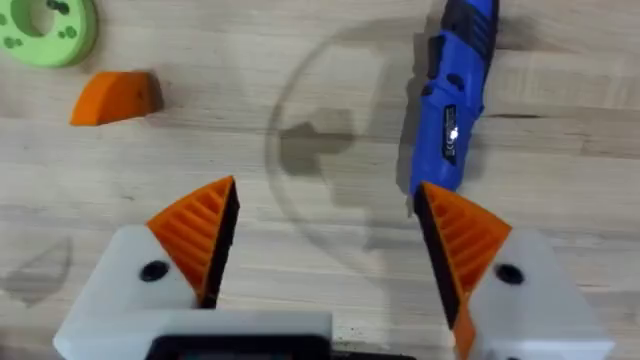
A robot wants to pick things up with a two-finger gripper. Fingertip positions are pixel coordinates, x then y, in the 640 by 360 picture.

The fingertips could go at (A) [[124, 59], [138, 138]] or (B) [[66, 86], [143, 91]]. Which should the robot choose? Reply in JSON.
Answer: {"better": "B", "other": "slips"}

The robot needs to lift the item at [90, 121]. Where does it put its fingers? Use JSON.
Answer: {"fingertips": [[99, 62], [113, 136]]}

